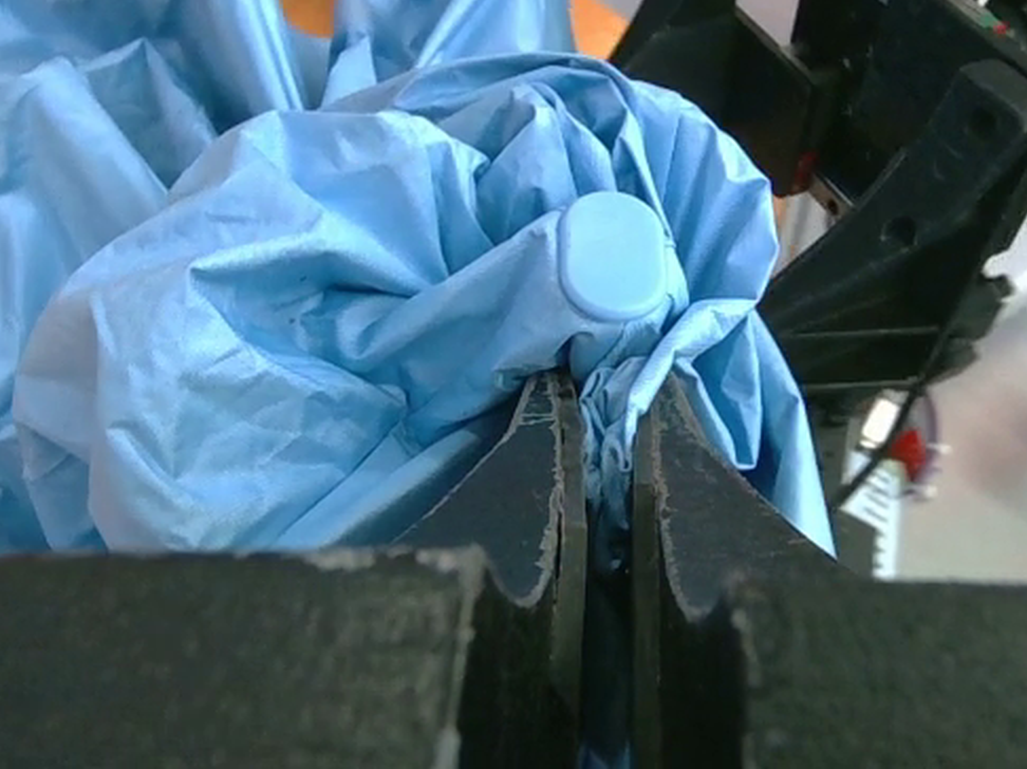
the round blue tip cap at column 607, row 235 width, estimated	1.5 cm
